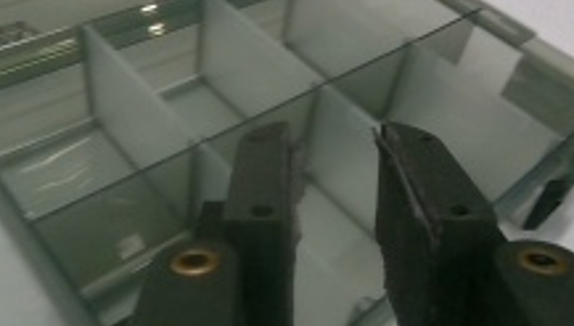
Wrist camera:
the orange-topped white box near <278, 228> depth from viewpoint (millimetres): Orange-topped white box not found.
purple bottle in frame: 0.
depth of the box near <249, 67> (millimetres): 208
